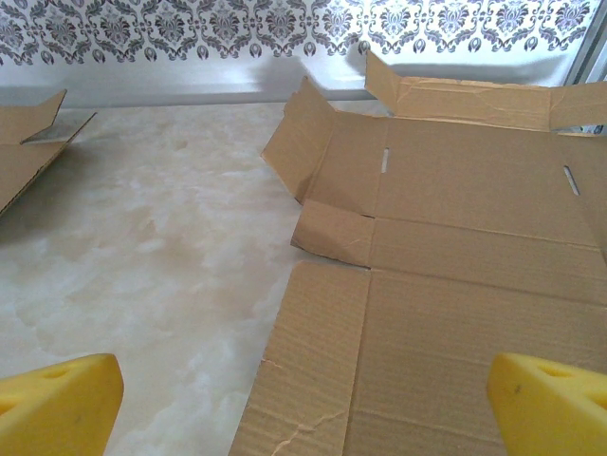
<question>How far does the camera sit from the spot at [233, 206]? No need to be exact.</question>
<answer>~286 millimeters.</answer>
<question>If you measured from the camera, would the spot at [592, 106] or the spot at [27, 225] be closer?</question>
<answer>The spot at [27, 225].</answer>
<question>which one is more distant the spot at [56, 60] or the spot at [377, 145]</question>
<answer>The spot at [56, 60].</answer>
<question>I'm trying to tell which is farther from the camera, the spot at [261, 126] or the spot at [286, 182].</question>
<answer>The spot at [261, 126].</answer>
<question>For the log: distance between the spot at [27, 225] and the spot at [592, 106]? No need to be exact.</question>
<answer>~485 millimeters.</answer>
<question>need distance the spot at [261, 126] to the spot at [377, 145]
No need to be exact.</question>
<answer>~116 millimeters.</answer>
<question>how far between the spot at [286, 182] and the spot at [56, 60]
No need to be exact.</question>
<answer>~341 millimeters.</answer>
